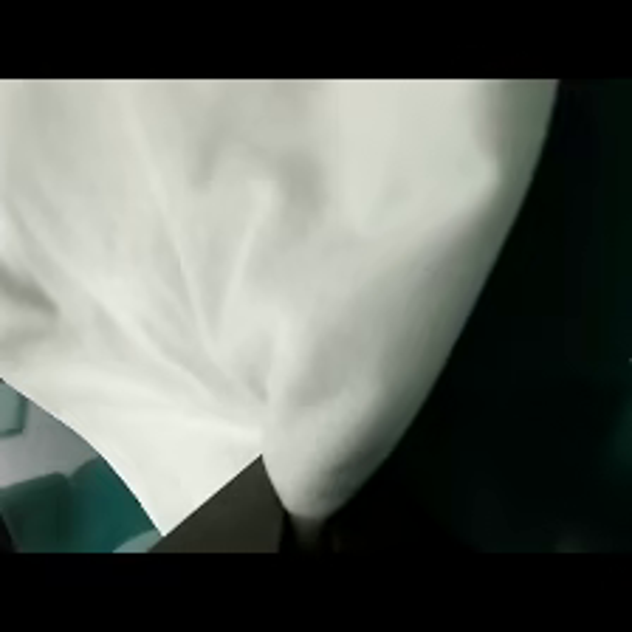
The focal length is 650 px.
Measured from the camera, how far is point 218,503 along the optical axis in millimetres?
123

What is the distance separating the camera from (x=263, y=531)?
113mm

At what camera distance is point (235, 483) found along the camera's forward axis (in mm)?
132

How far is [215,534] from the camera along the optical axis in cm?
11.0
